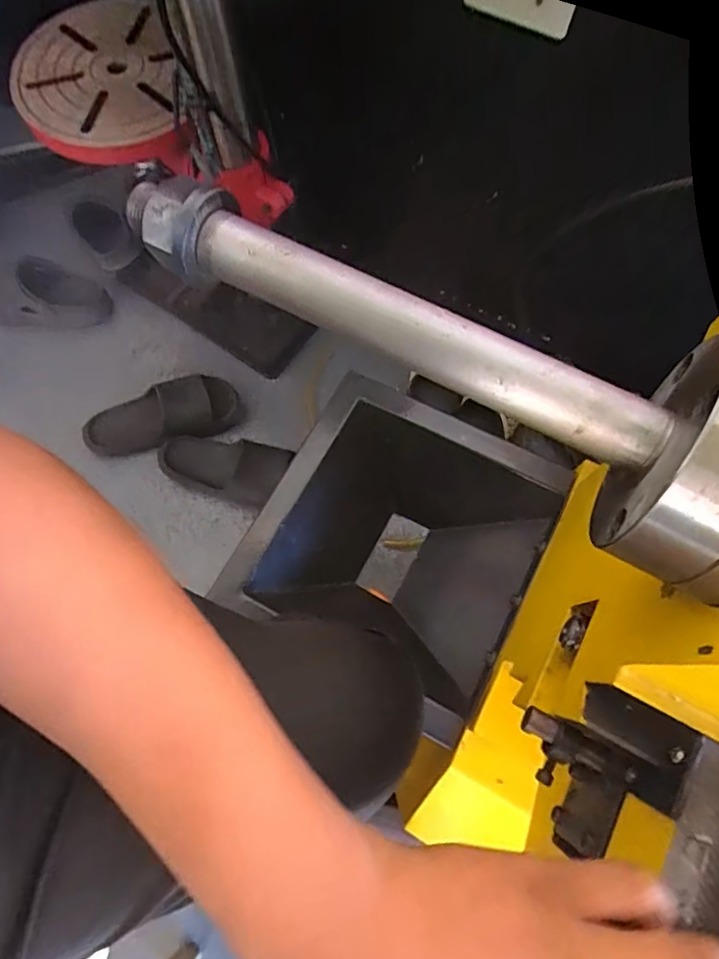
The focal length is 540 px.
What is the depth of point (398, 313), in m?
0.208
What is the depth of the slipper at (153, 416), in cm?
95.9
